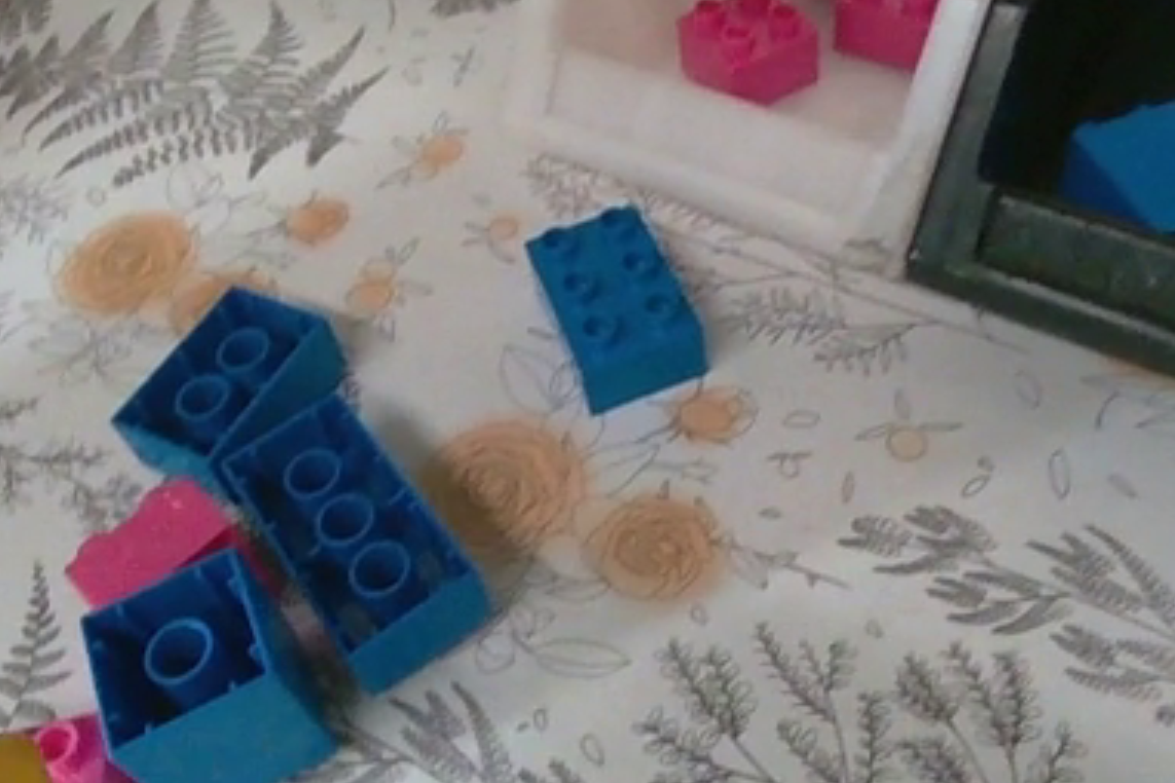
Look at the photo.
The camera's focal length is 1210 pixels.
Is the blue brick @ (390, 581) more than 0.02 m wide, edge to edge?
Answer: yes
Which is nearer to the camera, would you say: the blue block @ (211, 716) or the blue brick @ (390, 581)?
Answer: blue block
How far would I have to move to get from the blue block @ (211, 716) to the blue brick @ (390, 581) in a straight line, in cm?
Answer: 5.4
